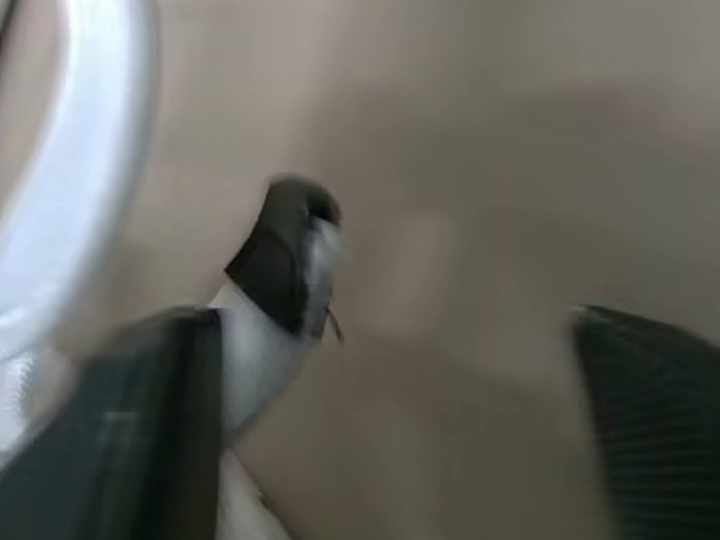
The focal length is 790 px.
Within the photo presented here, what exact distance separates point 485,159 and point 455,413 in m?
0.037

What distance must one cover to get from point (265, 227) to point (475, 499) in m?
0.045

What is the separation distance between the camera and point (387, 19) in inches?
5.42

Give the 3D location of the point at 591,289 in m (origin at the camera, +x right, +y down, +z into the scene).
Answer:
(0.029, 0.002, 0.099)

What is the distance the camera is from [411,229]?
4.76 inches

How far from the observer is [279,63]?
0.158m

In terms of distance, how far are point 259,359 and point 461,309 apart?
0.030 m

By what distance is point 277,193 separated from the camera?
111 millimetres

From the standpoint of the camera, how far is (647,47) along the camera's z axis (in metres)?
0.100

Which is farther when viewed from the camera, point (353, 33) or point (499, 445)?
point (353, 33)

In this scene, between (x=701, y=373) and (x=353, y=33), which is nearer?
(x=701, y=373)

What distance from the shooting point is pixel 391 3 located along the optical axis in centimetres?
13.8

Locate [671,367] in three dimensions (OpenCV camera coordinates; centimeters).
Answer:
(3.2, 1.0, 8.1)

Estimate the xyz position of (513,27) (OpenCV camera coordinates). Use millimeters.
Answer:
(23, -36, 116)

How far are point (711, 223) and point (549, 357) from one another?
1.01 inches

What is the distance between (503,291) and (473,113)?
2.8cm

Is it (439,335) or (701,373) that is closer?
(701,373)

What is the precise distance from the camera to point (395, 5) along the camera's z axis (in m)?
0.137

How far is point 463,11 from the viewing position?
12.4 centimetres

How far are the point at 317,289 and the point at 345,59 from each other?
56 millimetres

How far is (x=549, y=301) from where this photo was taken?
0.103 meters
